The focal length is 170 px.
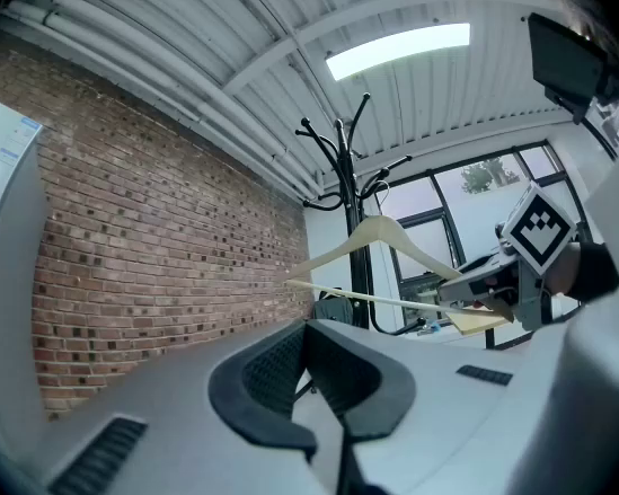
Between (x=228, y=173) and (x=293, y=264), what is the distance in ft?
4.119

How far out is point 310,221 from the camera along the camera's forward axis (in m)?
2.601

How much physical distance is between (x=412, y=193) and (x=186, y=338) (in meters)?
2.887

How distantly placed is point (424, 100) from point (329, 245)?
2216 millimetres

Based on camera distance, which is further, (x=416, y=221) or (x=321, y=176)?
(x=321, y=176)

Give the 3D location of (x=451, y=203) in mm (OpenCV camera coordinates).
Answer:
(1923, -578, 1879)

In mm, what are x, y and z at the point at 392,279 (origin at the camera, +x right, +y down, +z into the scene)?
(1014, 389, 1945)

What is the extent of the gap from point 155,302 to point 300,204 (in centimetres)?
228.1

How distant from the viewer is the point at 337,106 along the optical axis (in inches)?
58.94

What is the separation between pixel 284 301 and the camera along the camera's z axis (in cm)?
175.7

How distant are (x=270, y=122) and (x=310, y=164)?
86.3cm

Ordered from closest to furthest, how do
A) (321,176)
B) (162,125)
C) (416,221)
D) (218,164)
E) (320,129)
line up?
(162,125)
(218,164)
(320,129)
(416,221)
(321,176)

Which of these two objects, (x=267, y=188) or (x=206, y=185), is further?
(x=267, y=188)

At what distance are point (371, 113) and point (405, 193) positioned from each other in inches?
46.10

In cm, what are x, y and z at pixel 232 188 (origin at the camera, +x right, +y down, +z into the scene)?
(-72.2, -55.2, 146.3)

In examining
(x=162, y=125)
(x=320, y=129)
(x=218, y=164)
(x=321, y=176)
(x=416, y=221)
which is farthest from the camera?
(x=321, y=176)

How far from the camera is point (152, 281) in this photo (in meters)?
0.749

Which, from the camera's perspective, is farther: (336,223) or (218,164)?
(336,223)

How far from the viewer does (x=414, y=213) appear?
2.088m

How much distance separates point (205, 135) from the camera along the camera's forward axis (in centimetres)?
122.4

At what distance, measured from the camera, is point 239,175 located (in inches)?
62.24

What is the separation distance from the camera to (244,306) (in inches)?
51.03

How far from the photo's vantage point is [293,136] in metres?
1.837
